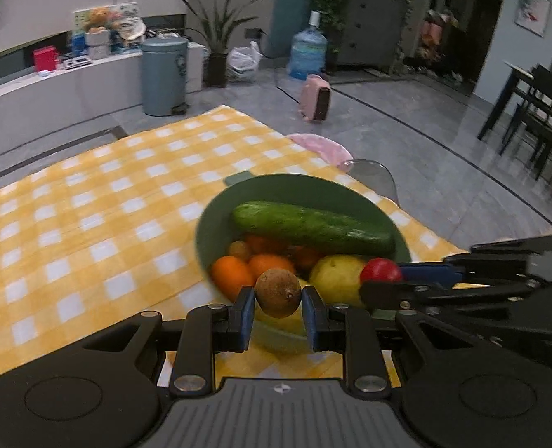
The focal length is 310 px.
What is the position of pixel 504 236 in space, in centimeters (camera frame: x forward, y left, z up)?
(114.6, -106.2, -5.9)

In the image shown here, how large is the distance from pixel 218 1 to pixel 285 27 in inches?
27.04

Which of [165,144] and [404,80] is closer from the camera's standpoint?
[165,144]

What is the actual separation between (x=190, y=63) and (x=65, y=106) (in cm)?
76.1

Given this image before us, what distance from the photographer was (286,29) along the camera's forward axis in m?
2.163

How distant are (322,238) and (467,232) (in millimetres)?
1131

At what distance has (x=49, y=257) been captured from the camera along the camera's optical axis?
291 millimetres

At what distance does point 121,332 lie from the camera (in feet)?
0.266

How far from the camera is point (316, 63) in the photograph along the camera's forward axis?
2114 mm

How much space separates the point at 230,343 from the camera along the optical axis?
0.101 meters

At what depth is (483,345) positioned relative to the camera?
0.061 meters

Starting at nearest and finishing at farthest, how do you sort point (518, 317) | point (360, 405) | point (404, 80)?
point (360, 405) → point (518, 317) → point (404, 80)

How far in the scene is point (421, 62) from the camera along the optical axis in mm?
3636

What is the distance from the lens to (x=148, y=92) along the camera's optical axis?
137.7 cm

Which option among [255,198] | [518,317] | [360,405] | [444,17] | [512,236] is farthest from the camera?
[444,17]

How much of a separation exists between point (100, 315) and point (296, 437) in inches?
11.01

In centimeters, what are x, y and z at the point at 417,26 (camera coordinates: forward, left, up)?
(329.5, -195.3, 274.9)

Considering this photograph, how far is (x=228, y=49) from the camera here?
6.424 feet

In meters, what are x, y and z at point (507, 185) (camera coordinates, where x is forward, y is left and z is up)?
(1.535, -1.458, 0.241)

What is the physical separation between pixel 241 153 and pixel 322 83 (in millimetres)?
1190

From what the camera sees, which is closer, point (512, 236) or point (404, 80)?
point (512, 236)

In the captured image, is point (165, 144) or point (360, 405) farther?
point (165, 144)

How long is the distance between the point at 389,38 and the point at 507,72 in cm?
172.6
